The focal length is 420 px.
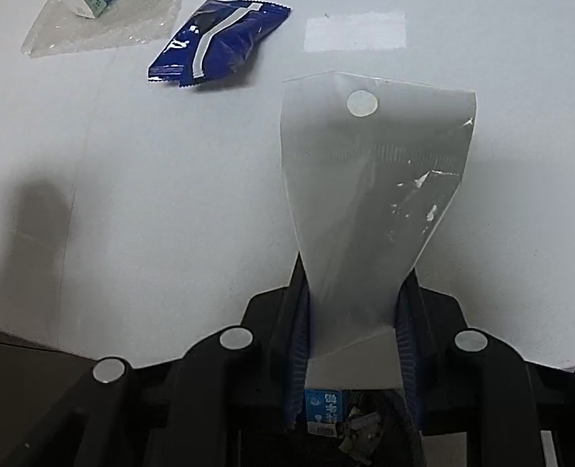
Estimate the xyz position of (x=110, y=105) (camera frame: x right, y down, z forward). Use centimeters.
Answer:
(-13.3, -8.7, 28.0)

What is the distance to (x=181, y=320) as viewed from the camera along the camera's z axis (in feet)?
0.73

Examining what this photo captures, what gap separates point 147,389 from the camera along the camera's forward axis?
7.6 centimetres

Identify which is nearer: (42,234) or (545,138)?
(545,138)

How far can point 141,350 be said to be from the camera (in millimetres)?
225

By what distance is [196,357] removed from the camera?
80mm

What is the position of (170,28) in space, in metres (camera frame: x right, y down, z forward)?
(-0.097, -0.154, 0.290)

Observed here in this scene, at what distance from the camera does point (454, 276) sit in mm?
198

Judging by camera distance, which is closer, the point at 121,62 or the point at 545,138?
the point at 545,138

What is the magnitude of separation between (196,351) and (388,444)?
0.64 metres

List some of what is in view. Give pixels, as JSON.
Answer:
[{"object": "clear plastic bag", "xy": [374, 163]}]

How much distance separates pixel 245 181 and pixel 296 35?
0.360ft

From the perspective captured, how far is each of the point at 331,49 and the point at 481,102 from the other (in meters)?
0.10

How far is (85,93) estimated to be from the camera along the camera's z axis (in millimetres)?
291

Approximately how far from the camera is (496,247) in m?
0.20

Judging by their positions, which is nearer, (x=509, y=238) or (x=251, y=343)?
(x=251, y=343)

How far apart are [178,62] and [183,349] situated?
169mm

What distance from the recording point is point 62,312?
24.3cm
